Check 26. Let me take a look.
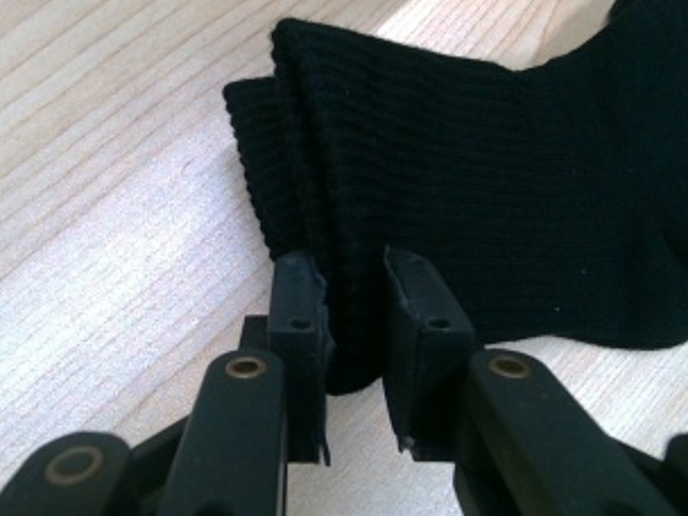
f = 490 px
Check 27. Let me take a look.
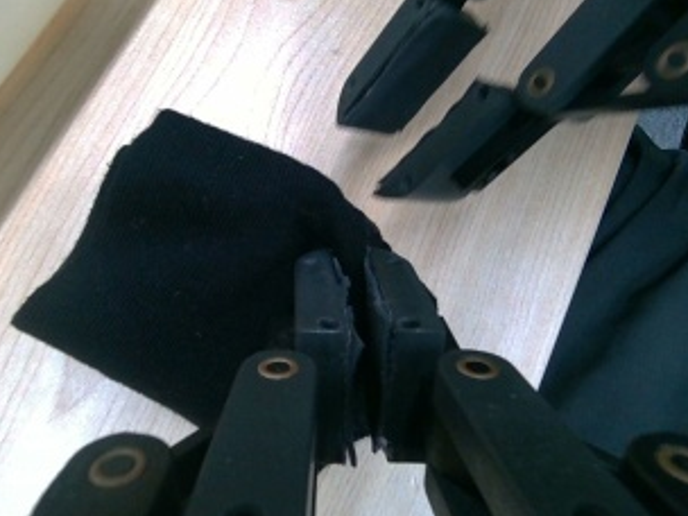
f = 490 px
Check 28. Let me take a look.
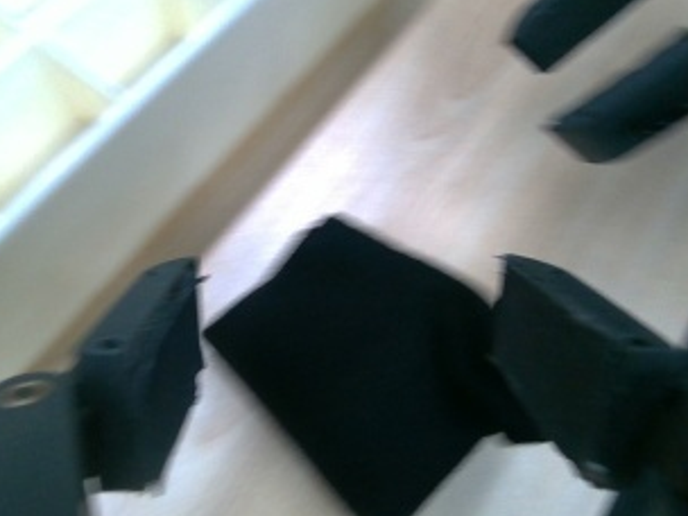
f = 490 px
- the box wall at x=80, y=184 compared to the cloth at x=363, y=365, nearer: box wall
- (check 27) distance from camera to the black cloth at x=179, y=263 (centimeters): 9
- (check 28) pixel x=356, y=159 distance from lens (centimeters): 22
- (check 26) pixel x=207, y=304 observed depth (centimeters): 13
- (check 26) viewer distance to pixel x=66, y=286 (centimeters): 12
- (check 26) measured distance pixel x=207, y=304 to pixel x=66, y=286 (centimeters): 4
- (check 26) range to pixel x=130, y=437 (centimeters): 12
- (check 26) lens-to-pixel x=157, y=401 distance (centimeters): 13
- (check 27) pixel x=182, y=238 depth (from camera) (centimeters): 10
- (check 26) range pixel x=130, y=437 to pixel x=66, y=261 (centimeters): 5
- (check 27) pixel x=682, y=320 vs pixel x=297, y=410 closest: pixel x=297, y=410
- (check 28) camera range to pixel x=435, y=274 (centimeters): 20
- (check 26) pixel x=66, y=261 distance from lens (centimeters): 13
